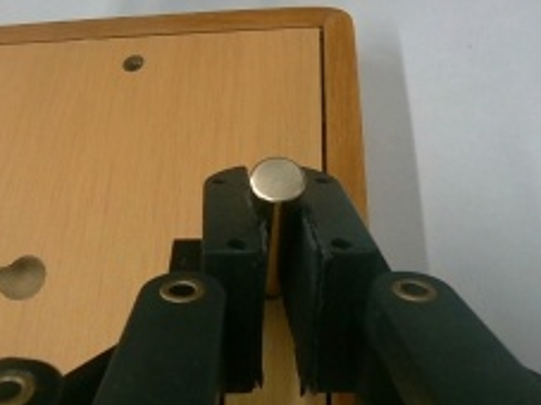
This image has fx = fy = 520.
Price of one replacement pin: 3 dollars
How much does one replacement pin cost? 3 dollars
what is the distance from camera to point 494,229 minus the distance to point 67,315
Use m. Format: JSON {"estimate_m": 0.021}
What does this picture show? A dark gripper has its two jaws around a round-headed metal pin above a light wooden board with holes and a raised wooden edge, set on a pale surface.
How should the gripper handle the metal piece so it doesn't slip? Keep a firm, even grip on both sides of it and move it slowly.
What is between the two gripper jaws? A metal pin with a round, flat head is between the jaws.
